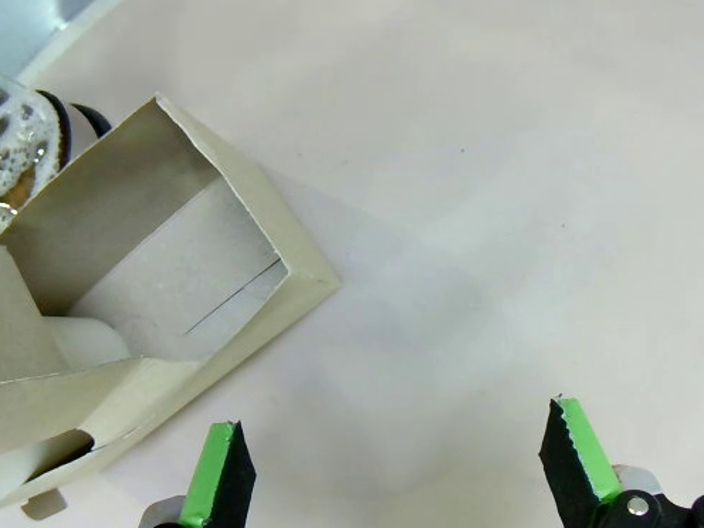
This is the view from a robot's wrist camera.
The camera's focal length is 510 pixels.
* **distance from camera to the carrier at pixel 128,268:** 26.6 cm
